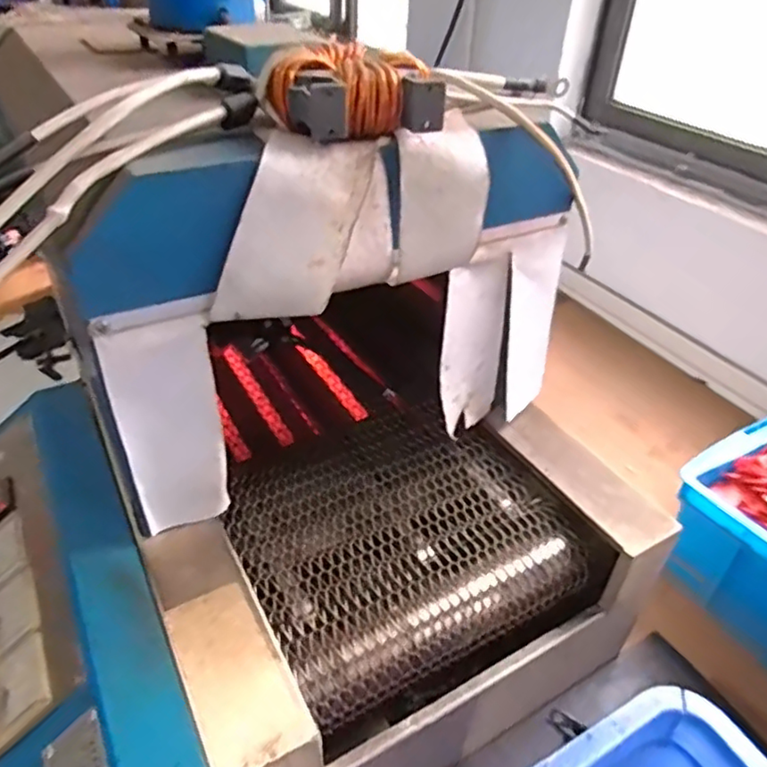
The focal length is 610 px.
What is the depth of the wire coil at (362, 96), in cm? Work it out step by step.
Edge pixels: (271, 57), (428, 78)
Physical span ~ 11.9 cm
Span in the image = sqrt((428 - 271)**2 + (78 - 57)**2) = 158 px
Depth = focal length * physical span / span in the image = 610 * 11.9 / 158 = 45.9 cm
